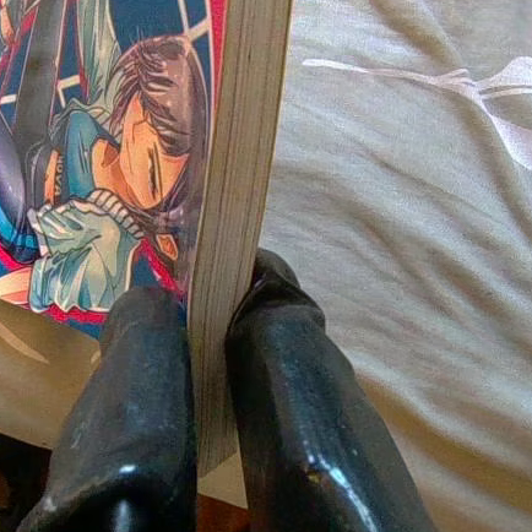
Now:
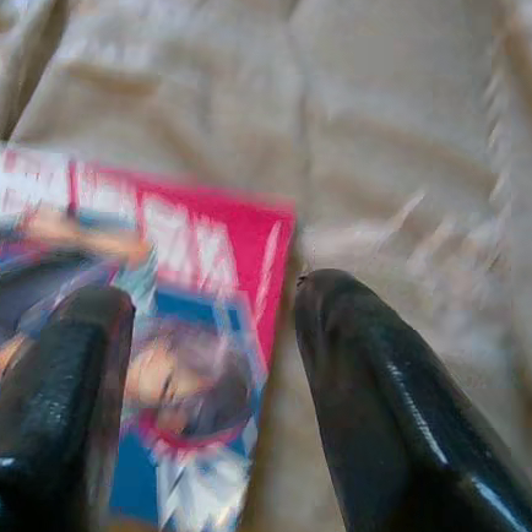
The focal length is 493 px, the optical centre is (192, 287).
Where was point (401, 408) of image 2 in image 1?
on the gripper
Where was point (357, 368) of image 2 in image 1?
on the gripper
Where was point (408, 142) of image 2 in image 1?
out of view
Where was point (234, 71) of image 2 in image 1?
out of view
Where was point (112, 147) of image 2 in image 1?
out of view
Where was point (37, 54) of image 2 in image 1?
out of view
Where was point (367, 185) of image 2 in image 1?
out of view
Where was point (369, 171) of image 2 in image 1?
out of view
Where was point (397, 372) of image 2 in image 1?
on the gripper
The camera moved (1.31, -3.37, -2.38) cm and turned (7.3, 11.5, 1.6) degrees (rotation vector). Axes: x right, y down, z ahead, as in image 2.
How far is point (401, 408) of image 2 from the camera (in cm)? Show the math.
Same point in image 1: it moves with the camera, so can't triangulate
Depth ~ 6.0 cm
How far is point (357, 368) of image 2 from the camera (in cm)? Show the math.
Same point in image 1: it moves with the camera, so can't triangulate
Depth ~ 7.0 cm
